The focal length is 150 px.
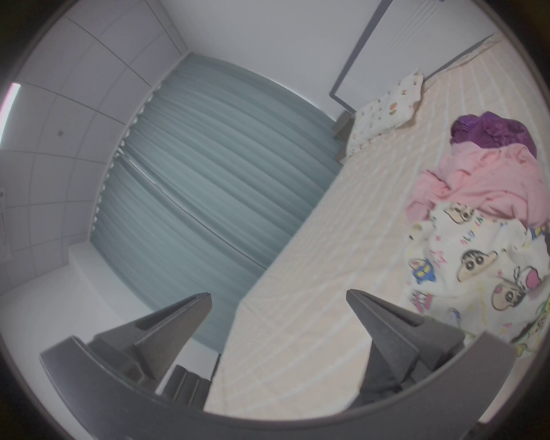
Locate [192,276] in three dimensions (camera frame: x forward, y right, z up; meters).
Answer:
(1.506, -0.934, -0.645)

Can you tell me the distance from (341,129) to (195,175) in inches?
60.80

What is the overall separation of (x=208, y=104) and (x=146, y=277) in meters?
2.236

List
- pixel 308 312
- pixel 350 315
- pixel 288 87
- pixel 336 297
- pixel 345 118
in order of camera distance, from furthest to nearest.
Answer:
pixel 288 87
pixel 345 118
pixel 308 312
pixel 336 297
pixel 350 315

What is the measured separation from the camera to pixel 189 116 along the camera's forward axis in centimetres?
130.6

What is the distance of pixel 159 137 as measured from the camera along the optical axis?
1318 mm

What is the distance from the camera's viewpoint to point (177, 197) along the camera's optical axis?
4.584ft

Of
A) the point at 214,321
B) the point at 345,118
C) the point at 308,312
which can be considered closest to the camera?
the point at 308,312

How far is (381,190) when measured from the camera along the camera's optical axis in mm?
446

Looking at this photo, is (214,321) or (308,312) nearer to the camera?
(308,312)

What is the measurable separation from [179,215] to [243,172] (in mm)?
829

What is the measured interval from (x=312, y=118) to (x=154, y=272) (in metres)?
2.579

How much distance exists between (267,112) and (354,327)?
1.746 meters

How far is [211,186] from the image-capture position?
1.404 metres

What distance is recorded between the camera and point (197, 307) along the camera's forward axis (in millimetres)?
74

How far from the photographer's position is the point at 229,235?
4.778 feet

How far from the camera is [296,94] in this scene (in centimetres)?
129.2

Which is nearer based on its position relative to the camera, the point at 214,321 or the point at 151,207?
the point at 151,207

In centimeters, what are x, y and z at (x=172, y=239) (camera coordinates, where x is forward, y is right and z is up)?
(145.3, -114.0, -21.4)

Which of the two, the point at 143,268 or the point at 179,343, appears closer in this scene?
the point at 179,343

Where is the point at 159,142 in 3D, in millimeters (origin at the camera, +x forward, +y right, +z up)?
(1325, -1325, 903)

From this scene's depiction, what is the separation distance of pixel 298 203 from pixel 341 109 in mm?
1011

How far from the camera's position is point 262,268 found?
1.500 metres
